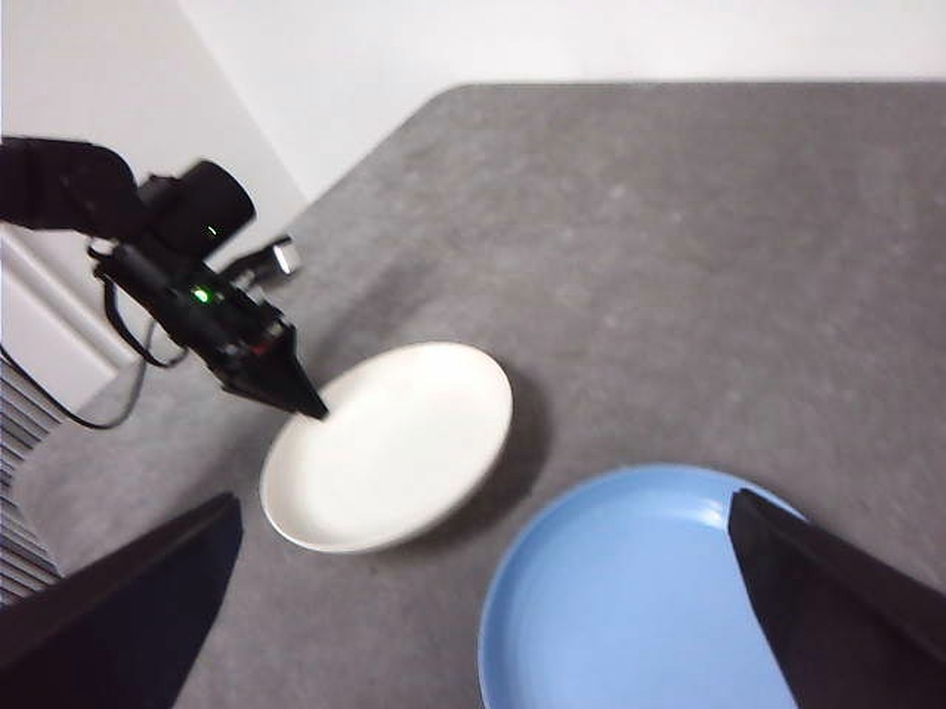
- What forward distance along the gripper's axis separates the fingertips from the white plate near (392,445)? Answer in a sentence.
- It's 35.8 cm.
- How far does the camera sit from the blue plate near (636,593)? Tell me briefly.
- 38.6 cm.
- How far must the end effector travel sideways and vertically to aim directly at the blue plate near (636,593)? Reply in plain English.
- 8.7 cm to the right and 19.8 cm down, then it's aligned.
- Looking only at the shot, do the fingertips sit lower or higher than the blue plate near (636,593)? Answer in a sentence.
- In the shot, the fingertips appear higher than the blue plate near (636,593).
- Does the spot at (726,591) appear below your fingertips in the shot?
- Yes.
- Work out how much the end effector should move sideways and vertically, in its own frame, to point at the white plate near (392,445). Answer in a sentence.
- In the gripper frame, pointing the fingers straight at the white plate near (392,445) calls for a shift of 7.3 cm to the left and 18.6 cm down.
